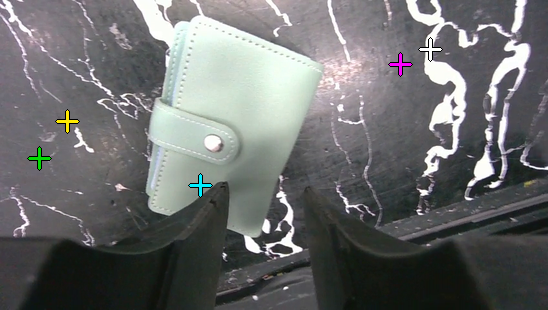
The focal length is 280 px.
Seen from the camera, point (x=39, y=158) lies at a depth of 16.2 centimeters.
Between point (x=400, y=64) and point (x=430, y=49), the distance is 1.8 centimeters.
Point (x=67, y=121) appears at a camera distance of 15.5 centimeters.
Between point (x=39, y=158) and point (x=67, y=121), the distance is 3.1 centimeters.
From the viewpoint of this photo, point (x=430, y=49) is 16.0 centimeters away.
